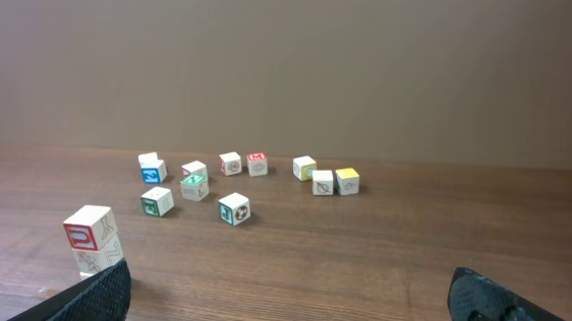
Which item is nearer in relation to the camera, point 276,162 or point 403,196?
point 403,196

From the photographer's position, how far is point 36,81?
67.9cm

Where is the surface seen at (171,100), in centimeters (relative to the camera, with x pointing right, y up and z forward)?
(-22.3, 11.8, 64.6)

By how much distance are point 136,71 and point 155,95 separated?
0.055m

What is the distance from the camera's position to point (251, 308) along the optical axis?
319 millimetres

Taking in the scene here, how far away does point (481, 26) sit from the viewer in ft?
1.652

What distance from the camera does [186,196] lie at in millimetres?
509

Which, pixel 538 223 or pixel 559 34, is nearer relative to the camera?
pixel 538 223

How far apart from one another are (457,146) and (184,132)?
20.59 inches

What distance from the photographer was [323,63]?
56.7 centimetres

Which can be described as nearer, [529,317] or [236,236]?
[529,317]

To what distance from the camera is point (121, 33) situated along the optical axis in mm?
604

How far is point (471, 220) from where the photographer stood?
17.32 inches

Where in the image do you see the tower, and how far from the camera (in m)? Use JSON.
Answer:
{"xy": [93, 241], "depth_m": 0.305}

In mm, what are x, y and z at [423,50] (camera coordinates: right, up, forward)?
(224, 179, 532)

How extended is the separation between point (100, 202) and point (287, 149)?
0.334 m

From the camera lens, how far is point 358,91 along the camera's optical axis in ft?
1.896

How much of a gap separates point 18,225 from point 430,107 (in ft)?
2.157
